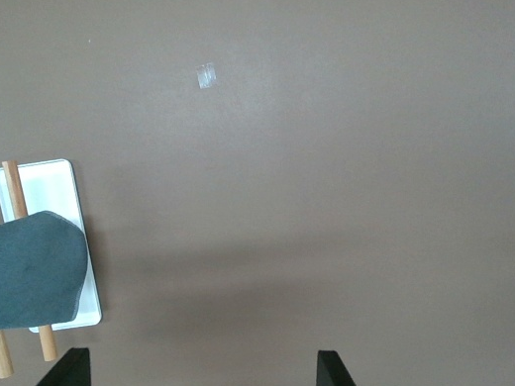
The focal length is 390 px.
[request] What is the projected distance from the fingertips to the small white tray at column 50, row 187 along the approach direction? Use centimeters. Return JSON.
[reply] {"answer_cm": 37.3}
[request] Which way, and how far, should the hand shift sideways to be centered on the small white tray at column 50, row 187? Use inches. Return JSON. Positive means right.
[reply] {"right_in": -9.5}
